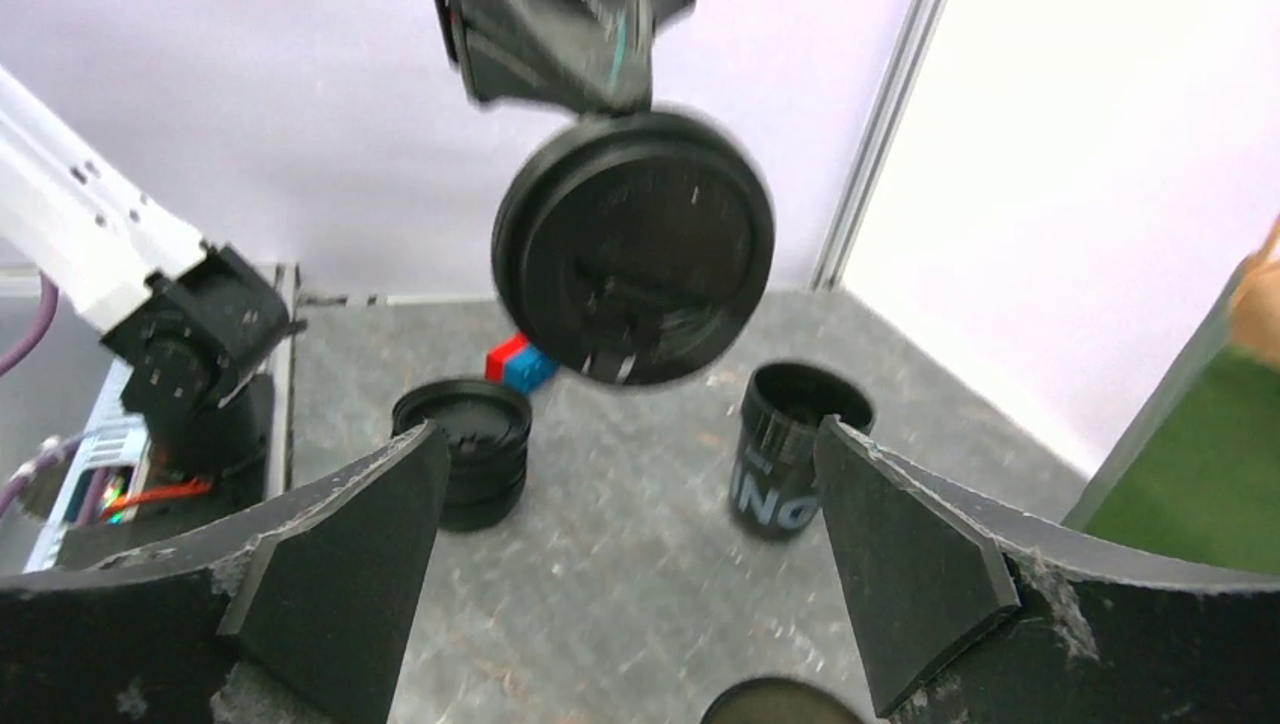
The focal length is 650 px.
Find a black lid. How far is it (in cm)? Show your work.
Location: (633, 230)
Endpoints: (494, 248), (772, 248)
Apparent size = 772 − 494 = 278 px
Real size ≈ 8.2 cm
Depth = focal length × real size ÷ apparent size = 650 × 8.2 ÷ 278 = 19.2 cm
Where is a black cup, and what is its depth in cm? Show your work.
Location: (797, 392)
Endpoints: (735, 520), (830, 373)
Apparent size = √((830 − 735)² + (520 − 373)²) = 175 px
Real size ≈ 13.1 cm
Depth = focal length × real size ÷ apparent size = 650 × 13.1 ÷ 175 = 48.7 cm
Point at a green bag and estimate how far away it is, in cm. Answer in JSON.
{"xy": [1179, 498], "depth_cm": 28.1}
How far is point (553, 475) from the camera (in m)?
0.510
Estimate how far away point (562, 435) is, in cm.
55.4
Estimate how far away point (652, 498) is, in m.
0.508
